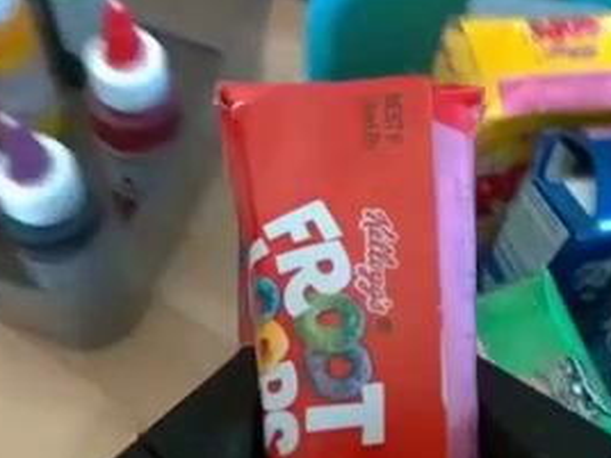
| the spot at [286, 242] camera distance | 4 inches |
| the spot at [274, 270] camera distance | 4 inches |
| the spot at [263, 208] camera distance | 4 inches |
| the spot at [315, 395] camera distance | 3 inches |
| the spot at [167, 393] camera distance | 12 inches |
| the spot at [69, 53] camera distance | 14 inches |
